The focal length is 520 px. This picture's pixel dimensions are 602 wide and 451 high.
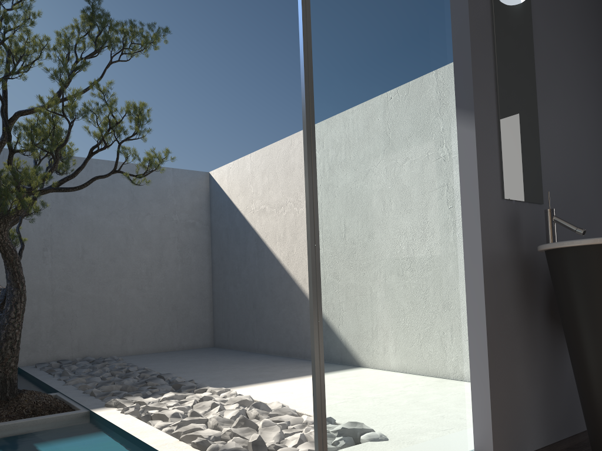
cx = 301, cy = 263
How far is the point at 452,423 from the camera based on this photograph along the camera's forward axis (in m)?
2.33

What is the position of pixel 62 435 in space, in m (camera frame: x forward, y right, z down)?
(3.31, -1.52, 1.10)

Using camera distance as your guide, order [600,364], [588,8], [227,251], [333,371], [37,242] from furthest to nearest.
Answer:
[227,251] > [37,242] > [588,8] > [600,364] > [333,371]

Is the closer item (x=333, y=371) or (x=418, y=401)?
(x=333, y=371)

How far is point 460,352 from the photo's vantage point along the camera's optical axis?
2.40 metres

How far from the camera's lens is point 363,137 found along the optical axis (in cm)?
212

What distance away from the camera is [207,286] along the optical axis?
8.09 m

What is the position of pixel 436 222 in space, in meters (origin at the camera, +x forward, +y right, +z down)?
(2.36, 0.61, -0.18)

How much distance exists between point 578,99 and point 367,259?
74.1 inches

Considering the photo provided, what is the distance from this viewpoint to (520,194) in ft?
8.40

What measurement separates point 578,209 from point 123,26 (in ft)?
10.9

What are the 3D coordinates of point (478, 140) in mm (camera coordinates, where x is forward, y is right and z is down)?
(2397, 820, -568)

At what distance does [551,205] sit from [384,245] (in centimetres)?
118

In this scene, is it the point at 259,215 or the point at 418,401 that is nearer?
the point at 418,401

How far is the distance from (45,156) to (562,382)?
430cm

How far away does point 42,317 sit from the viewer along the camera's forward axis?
668 cm

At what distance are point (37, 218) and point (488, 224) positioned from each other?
6.09 meters

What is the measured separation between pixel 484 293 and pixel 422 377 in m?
0.48

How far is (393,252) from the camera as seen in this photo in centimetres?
218

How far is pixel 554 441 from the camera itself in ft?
8.58

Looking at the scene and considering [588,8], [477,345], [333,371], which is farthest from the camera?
[588,8]

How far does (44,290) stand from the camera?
6721mm
